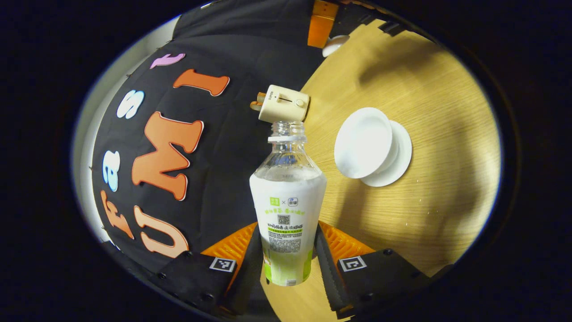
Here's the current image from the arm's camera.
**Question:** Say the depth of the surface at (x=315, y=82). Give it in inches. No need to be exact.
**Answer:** About 20 inches

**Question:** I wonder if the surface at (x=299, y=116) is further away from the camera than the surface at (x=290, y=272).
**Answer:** Yes

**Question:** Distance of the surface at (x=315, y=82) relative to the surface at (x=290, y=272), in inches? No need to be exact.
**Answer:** About 27 inches

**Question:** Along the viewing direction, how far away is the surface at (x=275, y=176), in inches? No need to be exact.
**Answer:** About 4 inches

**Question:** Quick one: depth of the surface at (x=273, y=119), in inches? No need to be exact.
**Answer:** About 23 inches

